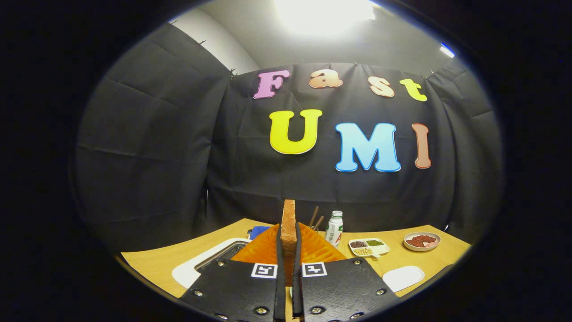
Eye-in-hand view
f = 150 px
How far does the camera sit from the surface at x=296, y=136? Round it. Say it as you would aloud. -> Seventy-eight centimetres.
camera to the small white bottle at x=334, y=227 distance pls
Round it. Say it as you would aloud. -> Forty-two centimetres.
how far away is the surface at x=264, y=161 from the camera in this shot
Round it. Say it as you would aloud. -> Eighty-one centimetres.
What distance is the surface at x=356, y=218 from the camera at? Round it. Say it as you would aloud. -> Sixty-three centimetres.
